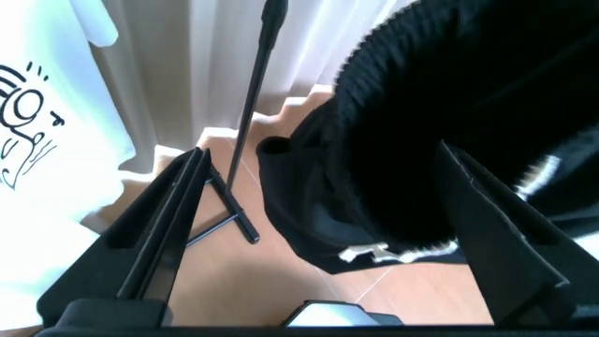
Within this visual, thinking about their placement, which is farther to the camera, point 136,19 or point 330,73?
point 330,73

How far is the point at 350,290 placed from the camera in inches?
45.21

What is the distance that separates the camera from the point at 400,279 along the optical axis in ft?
4.11

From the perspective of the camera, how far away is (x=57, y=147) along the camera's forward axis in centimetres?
46.9

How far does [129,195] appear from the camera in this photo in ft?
3.45

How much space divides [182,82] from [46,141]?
441 mm

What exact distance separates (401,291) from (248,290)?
2.071ft

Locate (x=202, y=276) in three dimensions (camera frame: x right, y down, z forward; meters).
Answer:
(-0.316, 0.361, 1.018)

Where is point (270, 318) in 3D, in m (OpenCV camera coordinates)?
(-0.085, 0.496, 1.002)

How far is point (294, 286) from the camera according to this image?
1076 mm

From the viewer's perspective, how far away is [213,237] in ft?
3.60

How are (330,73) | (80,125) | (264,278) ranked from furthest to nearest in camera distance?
(330,73), (264,278), (80,125)

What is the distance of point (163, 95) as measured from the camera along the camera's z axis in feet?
2.85

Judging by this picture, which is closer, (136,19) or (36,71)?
(36,71)

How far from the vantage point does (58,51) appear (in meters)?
0.41

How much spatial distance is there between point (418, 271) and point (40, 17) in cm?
139.8

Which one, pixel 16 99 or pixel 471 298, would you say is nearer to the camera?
pixel 16 99

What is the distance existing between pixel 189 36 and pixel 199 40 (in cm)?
3.9

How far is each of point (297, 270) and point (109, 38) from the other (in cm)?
90.4

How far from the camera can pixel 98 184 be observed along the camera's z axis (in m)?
0.63

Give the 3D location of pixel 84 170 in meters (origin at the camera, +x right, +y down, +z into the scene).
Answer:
(-0.399, 0.003, 0.567)

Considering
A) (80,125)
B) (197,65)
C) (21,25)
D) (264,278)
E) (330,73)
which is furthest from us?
(330,73)

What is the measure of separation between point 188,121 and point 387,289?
3.239ft
